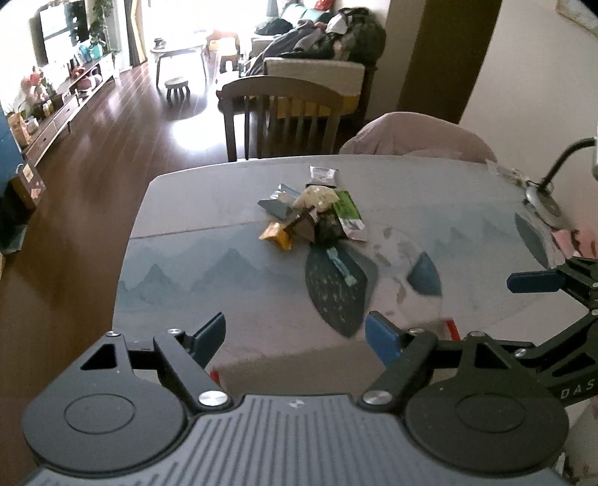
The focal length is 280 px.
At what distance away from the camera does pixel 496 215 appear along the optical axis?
0.585 m

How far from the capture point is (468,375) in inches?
2.43

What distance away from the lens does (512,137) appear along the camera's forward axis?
84.3 centimetres

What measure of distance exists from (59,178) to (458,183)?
8.339 feet

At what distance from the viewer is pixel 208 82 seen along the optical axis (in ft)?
8.936

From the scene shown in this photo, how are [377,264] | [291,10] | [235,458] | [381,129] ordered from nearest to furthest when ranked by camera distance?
1. [235,458]
2. [377,264]
3. [381,129]
4. [291,10]

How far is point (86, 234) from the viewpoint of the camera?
1329mm

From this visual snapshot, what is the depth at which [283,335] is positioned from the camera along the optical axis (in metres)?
0.377

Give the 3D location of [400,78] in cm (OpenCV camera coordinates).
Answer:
(84.8, -138.2, 184.7)

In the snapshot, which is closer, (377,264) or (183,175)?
(377,264)

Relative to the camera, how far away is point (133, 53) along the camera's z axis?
298.1cm

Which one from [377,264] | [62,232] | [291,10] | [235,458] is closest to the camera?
[235,458]

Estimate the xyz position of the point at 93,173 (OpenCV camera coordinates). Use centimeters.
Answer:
(-151.9, -57.5, 165.4)

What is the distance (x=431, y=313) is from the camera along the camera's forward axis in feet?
1.356

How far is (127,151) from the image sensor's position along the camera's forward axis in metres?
1.832

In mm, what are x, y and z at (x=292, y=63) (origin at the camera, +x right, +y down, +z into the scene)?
(-18, -1218, 1548)

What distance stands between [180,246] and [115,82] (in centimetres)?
415.5

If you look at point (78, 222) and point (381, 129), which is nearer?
point (381, 129)

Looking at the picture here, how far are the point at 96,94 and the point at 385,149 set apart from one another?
3862mm

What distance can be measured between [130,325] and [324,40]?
84.67 inches

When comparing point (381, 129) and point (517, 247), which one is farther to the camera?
point (381, 129)

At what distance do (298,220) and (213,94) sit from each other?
9.031 ft

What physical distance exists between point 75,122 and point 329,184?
3.231 m
